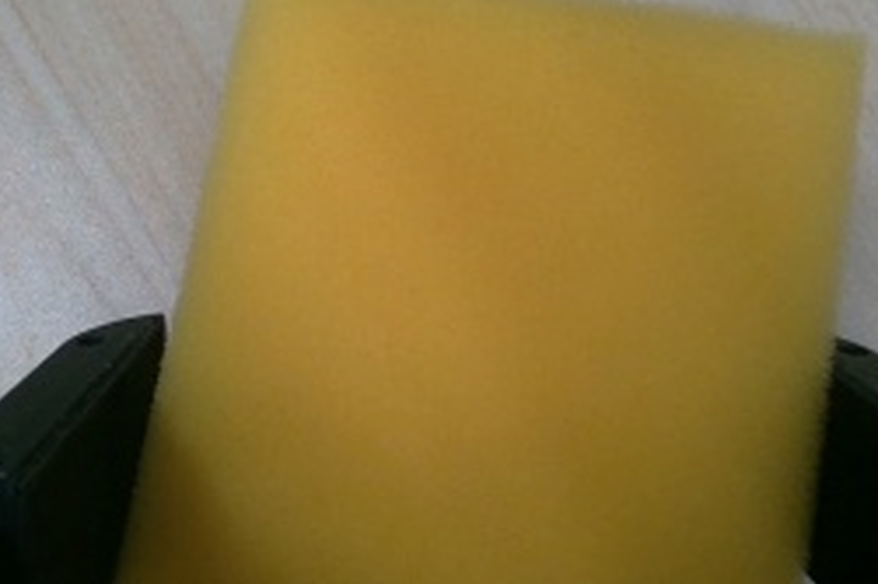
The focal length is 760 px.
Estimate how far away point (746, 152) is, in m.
0.074
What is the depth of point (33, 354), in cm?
11.5
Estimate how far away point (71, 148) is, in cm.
11.8
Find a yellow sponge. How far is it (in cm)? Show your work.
Pixel: (470, 501)
Opposite edges: (175, 332), (818, 408)
Apparent size = sqrt((818 - 175)**2 + (408 - 332)**2) = 647 px
True size ~ 6.4 cm
Depth = focal length * true size / apparent size = 760 * 6.4 / 647 = 7.5 cm
